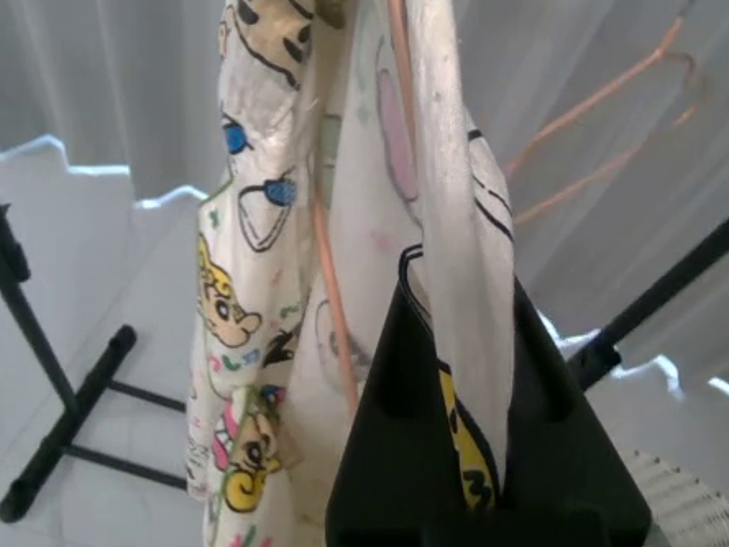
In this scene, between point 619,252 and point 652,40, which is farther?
point 619,252

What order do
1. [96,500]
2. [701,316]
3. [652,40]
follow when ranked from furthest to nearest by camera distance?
[701,316], [96,500], [652,40]

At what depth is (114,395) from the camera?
1.123 meters

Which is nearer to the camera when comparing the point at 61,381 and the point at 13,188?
the point at 61,381

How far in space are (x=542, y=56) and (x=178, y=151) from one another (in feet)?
2.855

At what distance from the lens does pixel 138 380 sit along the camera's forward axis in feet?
3.784

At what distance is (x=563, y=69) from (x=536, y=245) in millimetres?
441

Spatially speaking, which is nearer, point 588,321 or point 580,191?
point 580,191

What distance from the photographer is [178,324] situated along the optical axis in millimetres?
1241

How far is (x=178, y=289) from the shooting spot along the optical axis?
1.287 metres

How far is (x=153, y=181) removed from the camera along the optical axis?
1374 mm

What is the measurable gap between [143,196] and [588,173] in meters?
1.074

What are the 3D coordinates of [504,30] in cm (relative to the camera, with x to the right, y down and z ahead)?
(23.8, -41.3, 88.2)

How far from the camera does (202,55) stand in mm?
1096

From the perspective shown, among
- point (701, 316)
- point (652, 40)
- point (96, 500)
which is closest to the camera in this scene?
point (652, 40)

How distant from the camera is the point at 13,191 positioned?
4.370 feet

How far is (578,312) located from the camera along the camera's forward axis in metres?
1.377

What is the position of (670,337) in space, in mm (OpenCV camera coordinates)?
(804, 169, 1332)

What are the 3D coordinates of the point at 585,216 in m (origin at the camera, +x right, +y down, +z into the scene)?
(0.481, -0.125, 1.123)

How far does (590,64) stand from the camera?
882 mm

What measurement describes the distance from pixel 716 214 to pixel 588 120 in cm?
35.2

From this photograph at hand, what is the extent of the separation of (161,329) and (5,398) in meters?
0.307

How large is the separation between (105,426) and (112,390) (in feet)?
0.244
